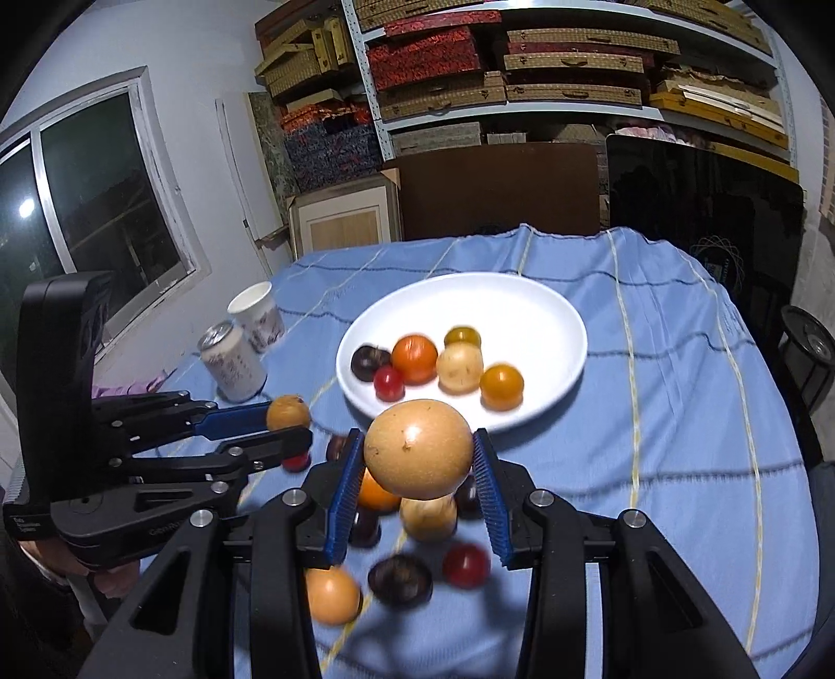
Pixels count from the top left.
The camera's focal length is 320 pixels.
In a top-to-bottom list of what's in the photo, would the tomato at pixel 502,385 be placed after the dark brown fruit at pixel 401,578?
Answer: no
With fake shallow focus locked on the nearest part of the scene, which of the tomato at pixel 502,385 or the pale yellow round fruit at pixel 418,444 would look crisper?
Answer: the pale yellow round fruit
